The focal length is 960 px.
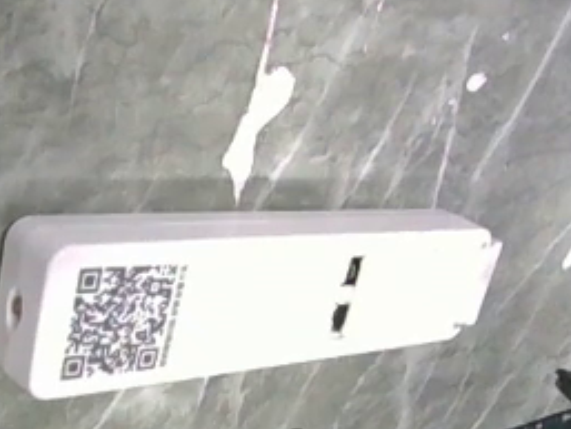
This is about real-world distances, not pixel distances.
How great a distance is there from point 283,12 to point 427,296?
0.302 feet

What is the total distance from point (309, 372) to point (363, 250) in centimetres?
5.4

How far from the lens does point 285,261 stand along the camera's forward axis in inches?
9.10

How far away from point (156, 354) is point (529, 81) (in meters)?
0.160

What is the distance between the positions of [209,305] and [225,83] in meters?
0.052

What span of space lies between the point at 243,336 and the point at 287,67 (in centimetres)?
6.6

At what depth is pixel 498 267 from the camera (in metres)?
0.340

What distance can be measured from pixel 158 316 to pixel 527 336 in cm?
20.3

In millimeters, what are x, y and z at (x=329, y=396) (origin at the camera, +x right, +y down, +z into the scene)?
(13, 57, 300)

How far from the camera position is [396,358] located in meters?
0.318

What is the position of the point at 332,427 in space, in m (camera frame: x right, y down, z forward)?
(0.015, 0.068, 0.307)

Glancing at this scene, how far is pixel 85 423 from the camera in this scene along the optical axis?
9.16 inches

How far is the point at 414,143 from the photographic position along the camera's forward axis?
284 millimetres

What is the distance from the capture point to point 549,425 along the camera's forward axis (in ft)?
1.351

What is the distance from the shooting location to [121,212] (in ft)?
0.717

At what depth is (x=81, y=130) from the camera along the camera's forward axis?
8.02 inches

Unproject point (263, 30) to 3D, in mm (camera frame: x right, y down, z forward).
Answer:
(-6, -42, 231)

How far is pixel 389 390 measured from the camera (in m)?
0.322
